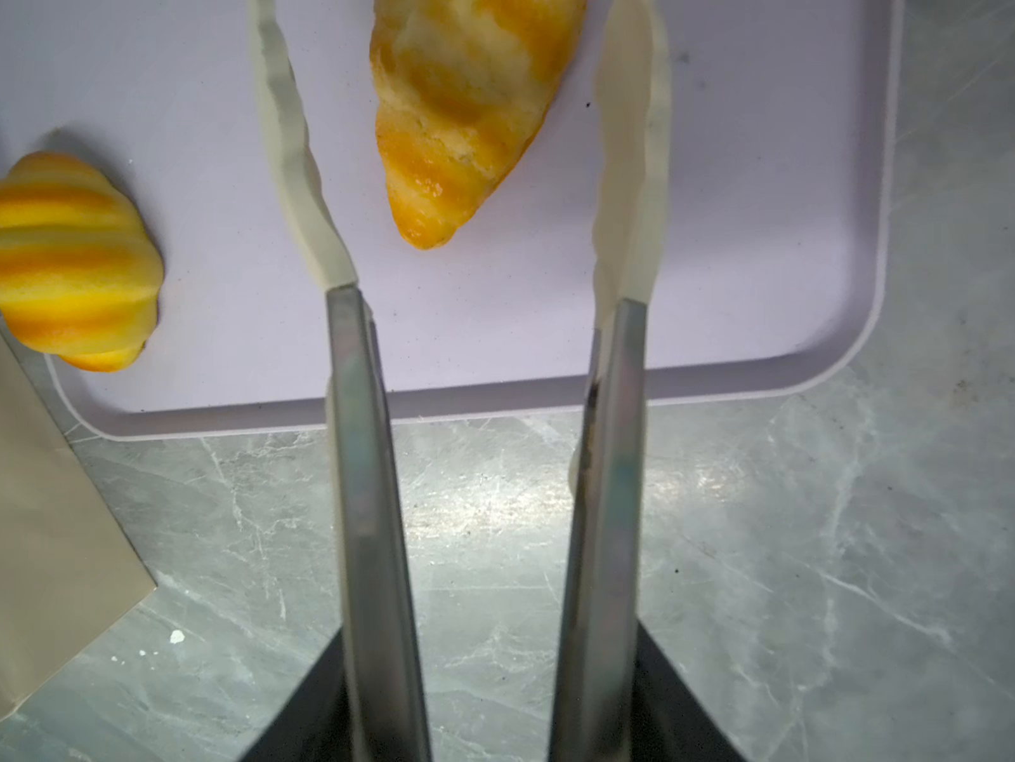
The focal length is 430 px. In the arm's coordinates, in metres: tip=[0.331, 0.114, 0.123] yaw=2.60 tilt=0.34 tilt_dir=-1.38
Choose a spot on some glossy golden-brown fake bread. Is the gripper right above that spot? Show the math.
Glossy golden-brown fake bread: pixel (471, 61)
Where the gripper would land: (537, 430)
Gap right in the picture ≈ -0.019 m
Gap up in the picture ≈ 0.127 m
Picture right, in the arm's axes = (cos(yaw), sin(yaw)) = (cos(2.60), sin(2.60)) = (-0.857, 0.516)
Picture up, in the arm's axes = (-sin(yaw), cos(yaw)) = (-0.516, -0.857)
Move = gap right × picture right + gap up × picture up = -0.019 × (-0.857, 0.516) + 0.127 × (-0.516, -0.857) = (-0.049, -0.119) m
Target = tip + move = (0.331, 0.114) + (-0.049, -0.119) = (0.282, -0.005) m
Length of the move = √((-0.049)² + (-0.119)²) = 0.129 m
Lined up (within 0.02 m)? 0.129 ≥ 0.02, so no
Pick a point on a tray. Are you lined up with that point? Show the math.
Tray: pixel (120, 83)
Where the gripper would land: (537, 430)
Gap right in the picture ≈ -0.193 m
Gap up in the picture ≈ 0.146 m
Picture right, in the arm's axes = (cos(yaw), sin(yaw)) = (cos(2.60), sin(2.60)) = (-0.857, 0.516)
Picture up, in the arm's axes = (-sin(yaw), cos(yaw)) = (-0.516, -0.857)
Move = gap right × picture right + gap up × picture up = -0.193 × (-0.857, 0.516) + 0.146 × (-0.516, -0.857) = (0.090, -0.225) m
Target = tip + move = (0.331, 0.114) + (0.090, -0.225) = (0.421, -0.111) m
Length of the move = √(0.090² + (-0.225)²) = 0.242 m
Lined up (within 0.02 m)? 0.242 ≥ 0.02, so no
